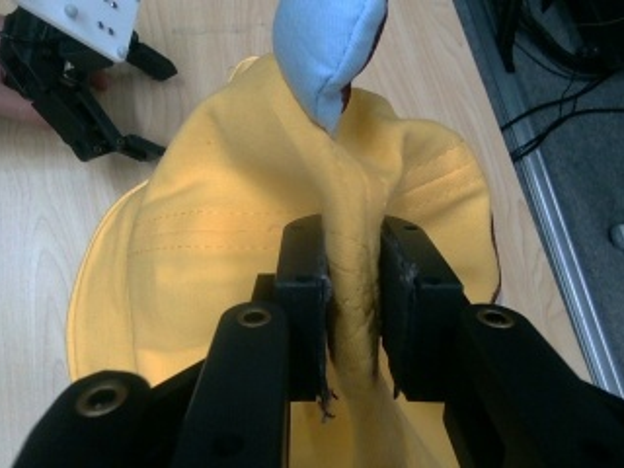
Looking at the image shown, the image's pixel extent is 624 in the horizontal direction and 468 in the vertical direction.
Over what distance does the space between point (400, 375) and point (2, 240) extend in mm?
364

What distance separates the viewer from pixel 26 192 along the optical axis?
346 mm

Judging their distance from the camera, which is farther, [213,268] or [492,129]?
[492,129]

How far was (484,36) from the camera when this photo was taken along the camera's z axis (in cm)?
134.7

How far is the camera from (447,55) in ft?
1.628

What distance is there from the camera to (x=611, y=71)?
1429 millimetres

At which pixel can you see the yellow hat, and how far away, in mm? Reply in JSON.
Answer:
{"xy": [217, 242], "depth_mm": 135}

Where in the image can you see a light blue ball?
[324,49]

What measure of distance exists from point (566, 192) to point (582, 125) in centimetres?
25.8

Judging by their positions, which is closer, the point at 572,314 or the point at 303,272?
the point at 303,272

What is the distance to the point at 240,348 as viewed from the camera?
0.063 metres

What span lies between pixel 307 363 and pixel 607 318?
55.62 inches

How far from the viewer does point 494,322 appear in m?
0.072

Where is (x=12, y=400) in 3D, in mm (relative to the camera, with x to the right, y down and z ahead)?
(-220, 123, 307)

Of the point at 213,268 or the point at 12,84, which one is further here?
the point at 12,84

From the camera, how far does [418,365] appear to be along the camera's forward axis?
8.0 centimetres

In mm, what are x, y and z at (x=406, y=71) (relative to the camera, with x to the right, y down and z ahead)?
(106, -183, 475)

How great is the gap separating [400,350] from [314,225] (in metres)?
0.035

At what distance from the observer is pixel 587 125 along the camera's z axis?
4.487ft
